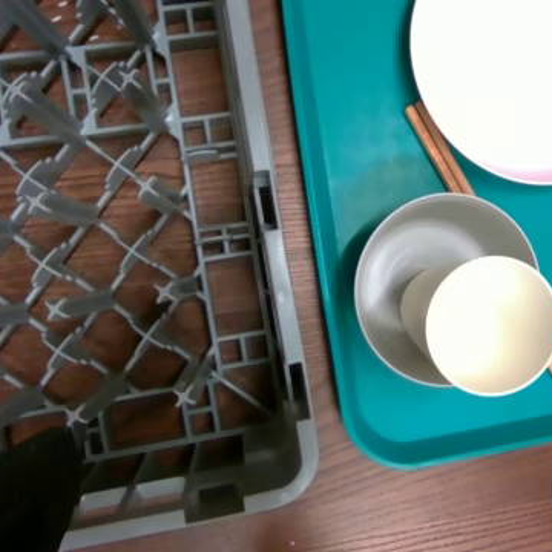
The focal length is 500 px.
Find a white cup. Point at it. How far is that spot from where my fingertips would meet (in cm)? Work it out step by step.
Where the fingertips would meet: pixel (315, 454), depth ≈ 9.5 cm
White cup: pixel (480, 308), depth ≈ 26.8 cm
Ahead = object depth − fingertip depth = 26.8 − 9.5 = 17.3 cm
Right of the fingertips ≈ 8.7 cm
Down from the fingertips ≈ -1.7 cm
Distance = √(ahead² + right² + down²) = √(17.3² + 8.7² + (-1.7)²) = 19.4 cm
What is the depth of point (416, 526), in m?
0.361
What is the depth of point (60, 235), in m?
0.322
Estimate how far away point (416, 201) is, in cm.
30.5
